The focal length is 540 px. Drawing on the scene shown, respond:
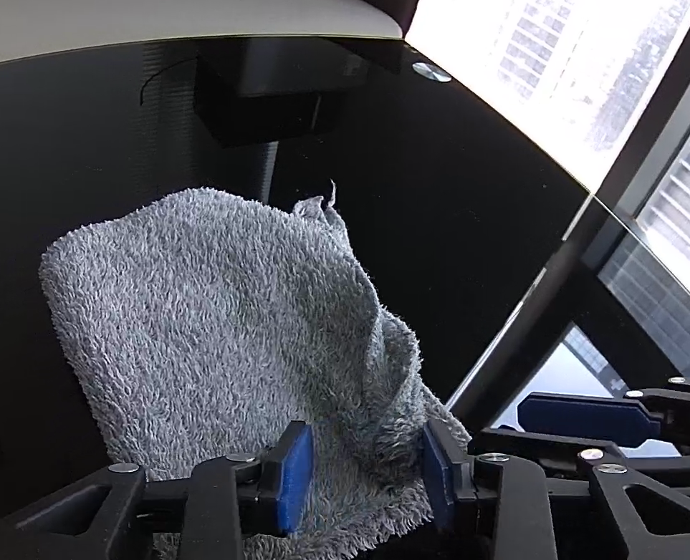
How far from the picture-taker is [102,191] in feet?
0.868

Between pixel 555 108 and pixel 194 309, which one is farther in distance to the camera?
pixel 555 108

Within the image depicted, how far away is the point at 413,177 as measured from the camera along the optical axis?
1.132ft

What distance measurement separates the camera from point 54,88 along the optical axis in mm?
324

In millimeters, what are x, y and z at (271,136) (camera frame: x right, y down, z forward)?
(-49, -95, 338)

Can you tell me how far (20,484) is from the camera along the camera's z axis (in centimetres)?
15.4

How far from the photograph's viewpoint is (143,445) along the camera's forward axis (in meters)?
0.153

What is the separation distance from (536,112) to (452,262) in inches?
38.27

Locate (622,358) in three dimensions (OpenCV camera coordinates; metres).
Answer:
(0.162, 0.045, 0.277)

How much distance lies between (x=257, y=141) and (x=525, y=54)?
99.4 cm

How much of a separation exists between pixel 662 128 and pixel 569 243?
0.748 m

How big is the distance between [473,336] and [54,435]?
0.199 meters

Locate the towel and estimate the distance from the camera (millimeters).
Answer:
(223, 322), 185 millimeters

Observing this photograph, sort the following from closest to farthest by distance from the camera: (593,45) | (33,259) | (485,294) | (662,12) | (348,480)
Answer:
(348,480) < (33,259) < (485,294) < (662,12) < (593,45)

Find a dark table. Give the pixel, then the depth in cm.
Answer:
(35, 235), 23.2 cm

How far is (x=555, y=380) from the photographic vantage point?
0.255 meters

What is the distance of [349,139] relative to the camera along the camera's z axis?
0.360 meters

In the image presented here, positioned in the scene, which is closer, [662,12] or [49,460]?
[49,460]

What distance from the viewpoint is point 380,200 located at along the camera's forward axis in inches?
12.60
